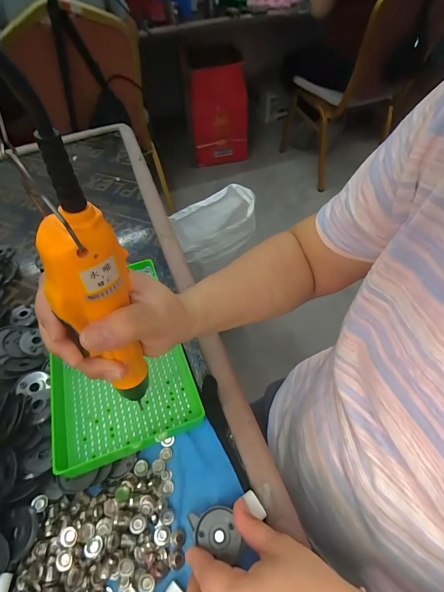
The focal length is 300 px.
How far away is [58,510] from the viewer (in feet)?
0.96

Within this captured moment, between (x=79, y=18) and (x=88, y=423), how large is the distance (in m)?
1.05

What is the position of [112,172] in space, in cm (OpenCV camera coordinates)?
(-24.2, -27.1, 66.0)

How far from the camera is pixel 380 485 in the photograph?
0.838 feet

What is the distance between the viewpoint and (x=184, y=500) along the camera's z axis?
29.8 cm

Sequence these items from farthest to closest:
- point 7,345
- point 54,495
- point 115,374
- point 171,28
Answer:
point 171,28 > point 7,345 > point 54,495 > point 115,374

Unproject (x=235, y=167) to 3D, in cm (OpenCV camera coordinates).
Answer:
(11.2, -107.1, 249.2)

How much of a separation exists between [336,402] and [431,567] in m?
0.14

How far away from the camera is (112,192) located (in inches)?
24.11

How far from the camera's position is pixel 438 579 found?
0.24 meters

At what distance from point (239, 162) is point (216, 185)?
1.212ft

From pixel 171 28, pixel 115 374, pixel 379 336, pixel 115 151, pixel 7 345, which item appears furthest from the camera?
pixel 171 28

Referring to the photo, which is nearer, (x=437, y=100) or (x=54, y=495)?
(x=437, y=100)

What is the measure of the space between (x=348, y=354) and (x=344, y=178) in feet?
6.98

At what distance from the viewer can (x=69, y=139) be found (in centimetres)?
75.1

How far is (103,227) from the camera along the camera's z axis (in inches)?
5.83

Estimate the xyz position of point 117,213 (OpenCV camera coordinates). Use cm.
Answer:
(-19.9, -15.7, 57.3)

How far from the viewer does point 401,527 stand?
252mm

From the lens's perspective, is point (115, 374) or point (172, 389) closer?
point (115, 374)

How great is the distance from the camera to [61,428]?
29.2 cm

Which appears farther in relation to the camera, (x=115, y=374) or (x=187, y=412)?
(x=187, y=412)

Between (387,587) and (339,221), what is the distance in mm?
338

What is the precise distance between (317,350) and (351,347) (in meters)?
0.77
